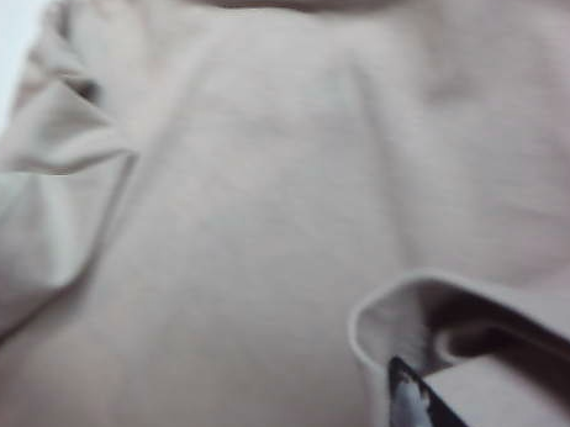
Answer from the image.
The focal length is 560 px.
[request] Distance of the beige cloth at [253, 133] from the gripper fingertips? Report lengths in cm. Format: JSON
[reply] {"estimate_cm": 16.1}
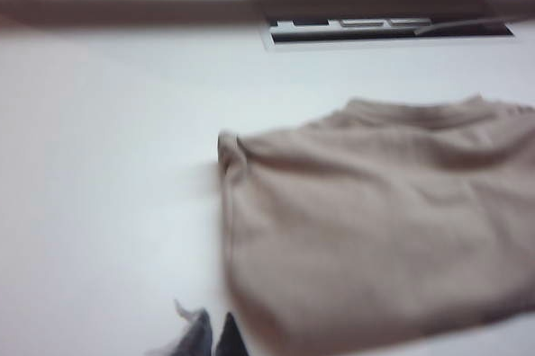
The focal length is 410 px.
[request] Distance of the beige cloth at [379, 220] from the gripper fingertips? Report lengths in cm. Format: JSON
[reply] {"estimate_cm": 26.9}
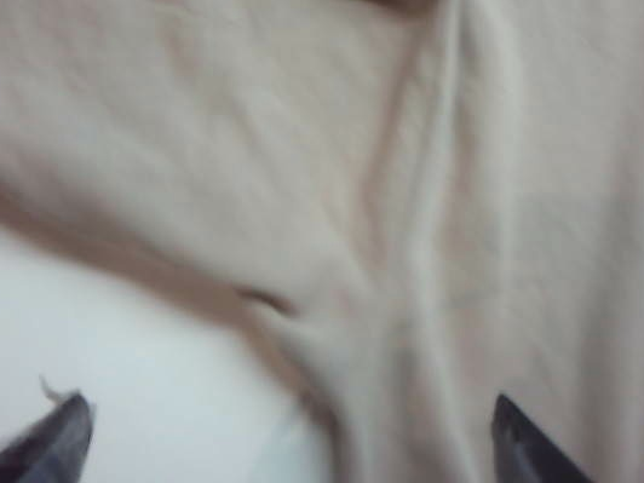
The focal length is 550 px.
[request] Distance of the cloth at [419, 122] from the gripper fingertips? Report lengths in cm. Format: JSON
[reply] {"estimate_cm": 16.5}
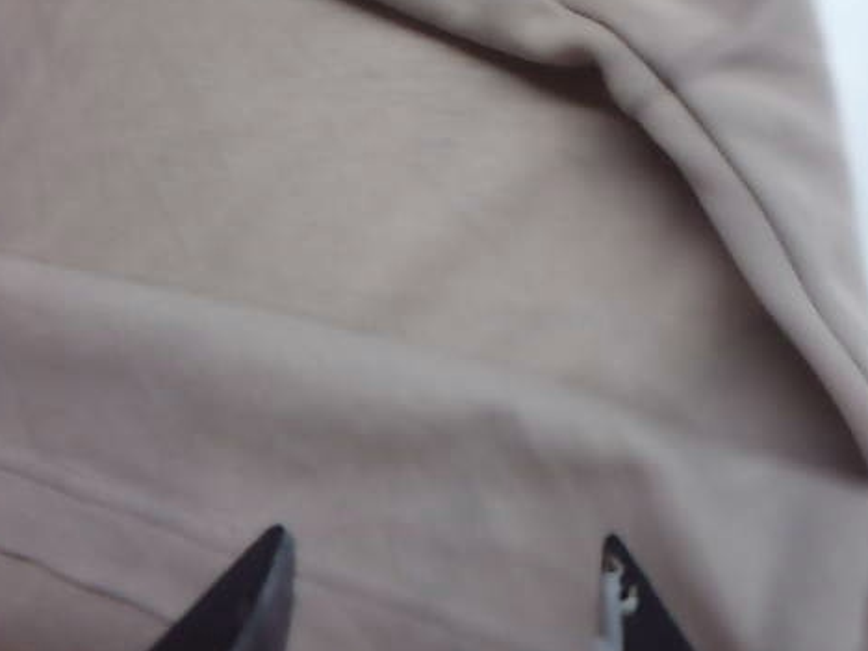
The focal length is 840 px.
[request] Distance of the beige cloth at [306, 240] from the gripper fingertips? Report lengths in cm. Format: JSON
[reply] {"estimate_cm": 11.8}
